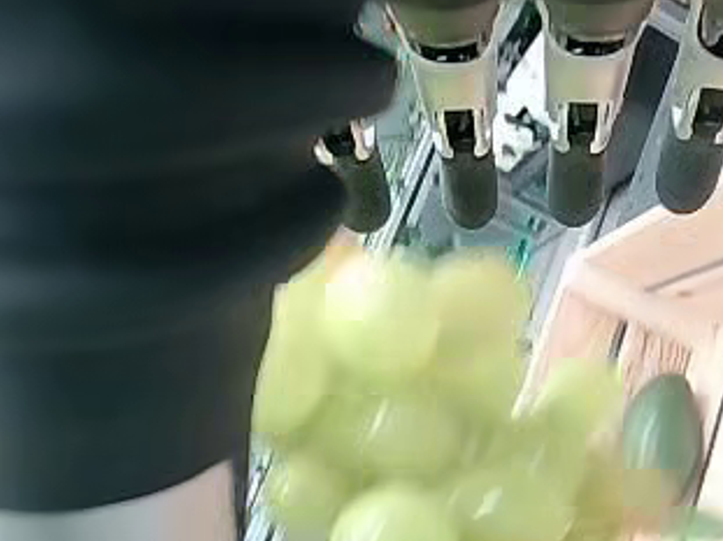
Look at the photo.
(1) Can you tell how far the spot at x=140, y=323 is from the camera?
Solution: 6.6 centimetres.
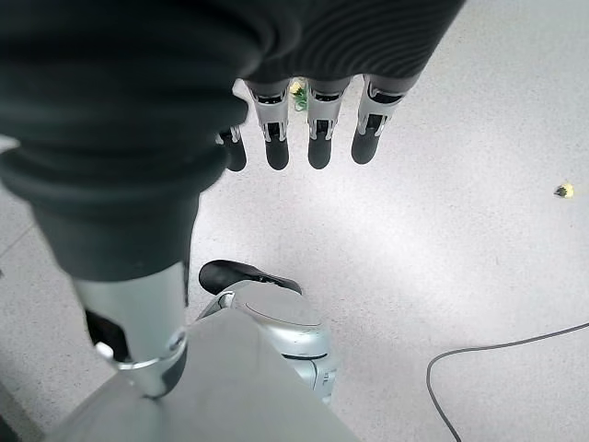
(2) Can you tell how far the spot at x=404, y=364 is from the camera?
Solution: 52.2 centimetres.
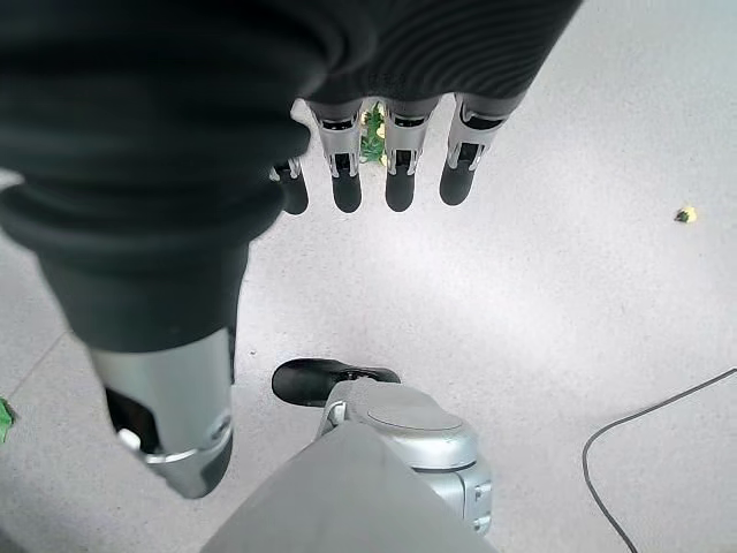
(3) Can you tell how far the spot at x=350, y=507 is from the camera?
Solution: 14.0 centimetres.
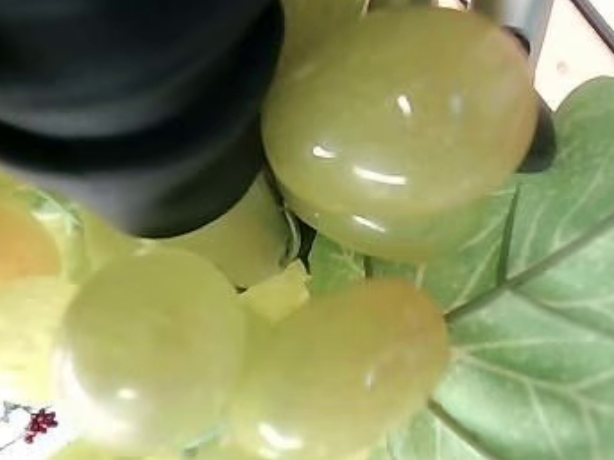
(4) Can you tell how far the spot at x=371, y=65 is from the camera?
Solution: 7.5 centimetres.
